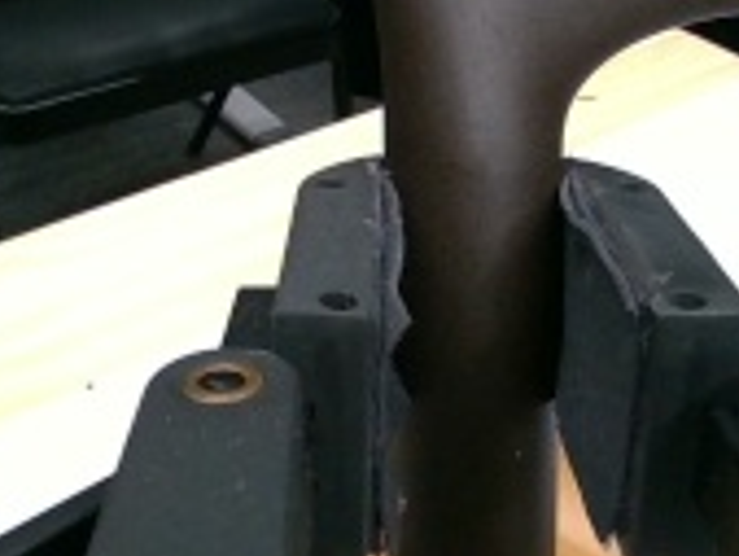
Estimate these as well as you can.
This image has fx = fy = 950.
Prompt: Give the 3D distance separating the dark brown comb @ <474, 291> and the spot at pixel <334, 59>.
Response: 94.7 cm.

Prompt: I need to know which of the spot at pixel <168, 37> and the spot at pixel <531, 10> is farther from the camera.
Response: The spot at pixel <168, 37>.

Prompt: Tell me the distance from the camera to the spot at pixel <701, 225>.
Response: 34.3 cm.

Prompt: So how far away from us is the dark brown comb @ <474, 291> in this picture?
Response: 10.1 cm.

Prompt: How big is the depth gap between the spot at pixel <334, 59> and the spot at pixel <540, 444>?
Response: 91.1 cm.

Prompt: What's the straight distance from the spot at pixel <531, 10> over to the spot at pixel <540, 444>?
Response: 4.7 cm.

